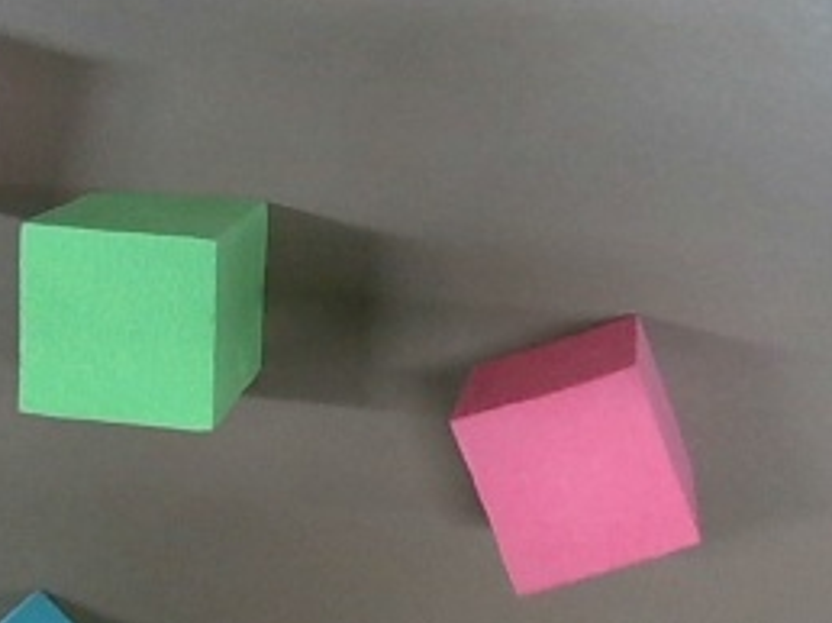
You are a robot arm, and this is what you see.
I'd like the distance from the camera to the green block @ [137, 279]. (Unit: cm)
I'd estimate 37.3 centimetres.
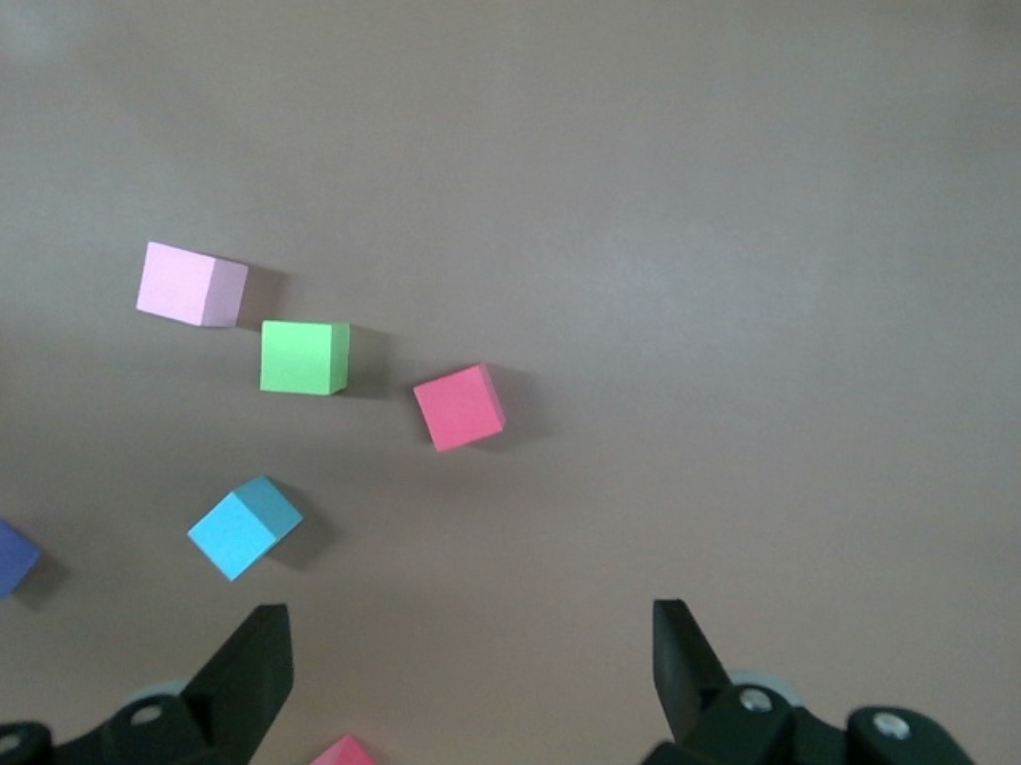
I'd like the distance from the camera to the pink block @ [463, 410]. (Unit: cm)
I'd estimate 51.7 centimetres.
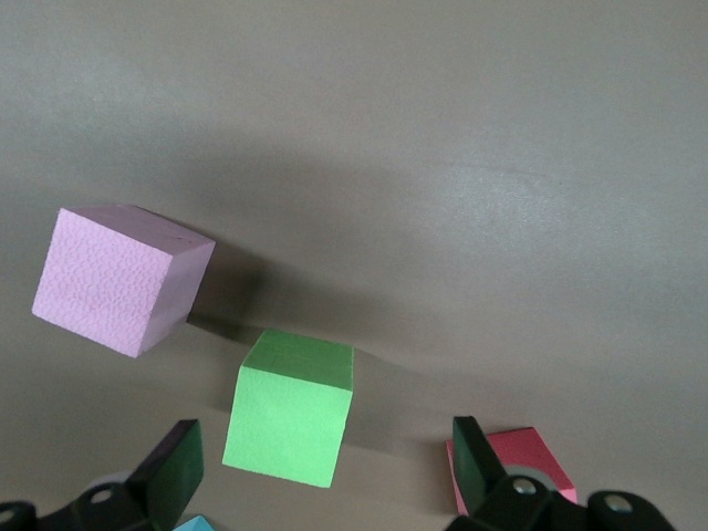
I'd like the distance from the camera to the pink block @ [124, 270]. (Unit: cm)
I'd estimate 21.3 centimetres.
